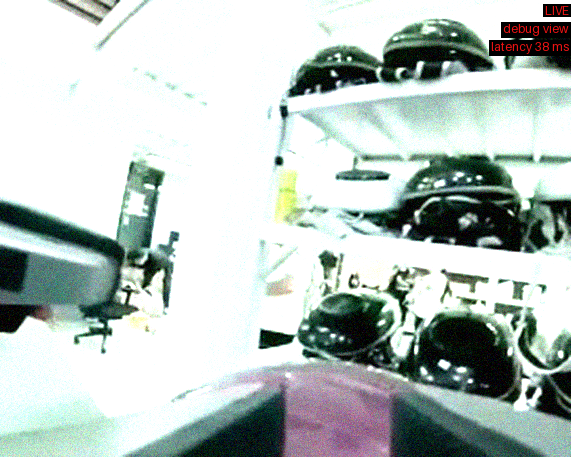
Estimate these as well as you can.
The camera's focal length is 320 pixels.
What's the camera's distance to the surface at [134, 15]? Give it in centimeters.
212.0 cm
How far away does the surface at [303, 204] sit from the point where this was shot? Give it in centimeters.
98.7 cm
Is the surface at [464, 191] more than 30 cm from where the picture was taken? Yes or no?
Yes
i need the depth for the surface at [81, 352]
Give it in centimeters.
292.1 cm
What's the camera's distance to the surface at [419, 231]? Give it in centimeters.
68.3 cm
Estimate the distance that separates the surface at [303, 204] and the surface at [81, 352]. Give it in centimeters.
316.0 cm
